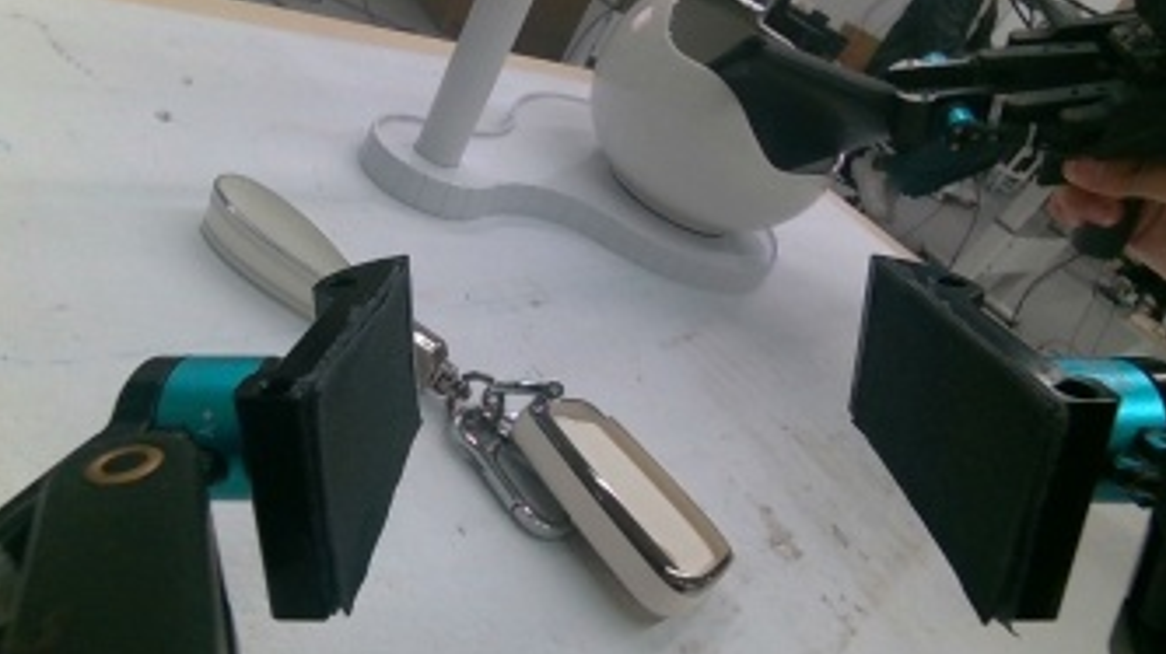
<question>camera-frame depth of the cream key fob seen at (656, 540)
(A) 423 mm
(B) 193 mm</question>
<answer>(B)</answer>
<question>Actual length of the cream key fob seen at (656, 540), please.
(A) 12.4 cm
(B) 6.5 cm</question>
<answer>(B)</answer>
